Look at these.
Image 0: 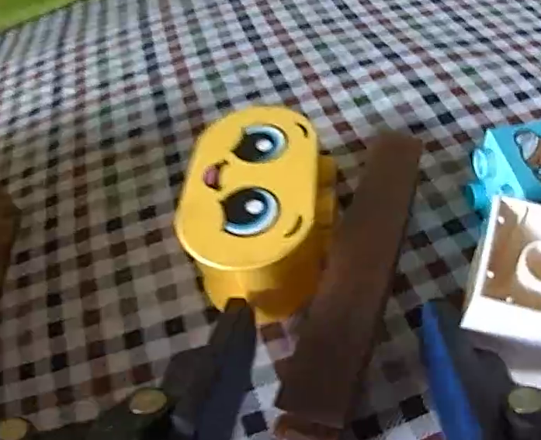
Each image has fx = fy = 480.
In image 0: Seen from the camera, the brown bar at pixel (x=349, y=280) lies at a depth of 116 millimeters.
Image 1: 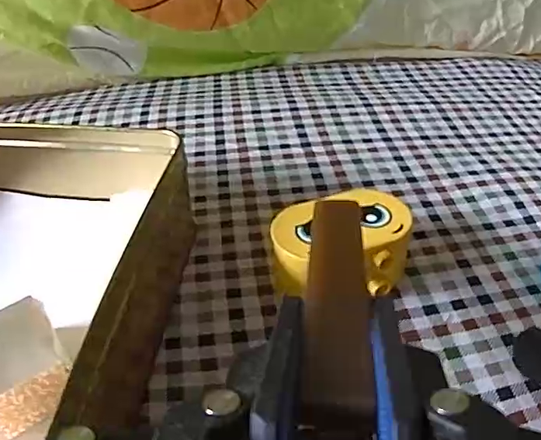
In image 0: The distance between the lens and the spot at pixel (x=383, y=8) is 242 millimeters.
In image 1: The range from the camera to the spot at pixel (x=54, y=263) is 214 millimeters.
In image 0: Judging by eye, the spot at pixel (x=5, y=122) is 223 millimeters from the camera.
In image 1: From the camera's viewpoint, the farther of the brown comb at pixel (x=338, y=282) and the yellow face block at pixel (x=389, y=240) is the yellow face block.
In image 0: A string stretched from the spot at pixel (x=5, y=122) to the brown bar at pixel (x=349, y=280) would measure 205 millimeters.
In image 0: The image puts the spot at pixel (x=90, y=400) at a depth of 128 millimeters.
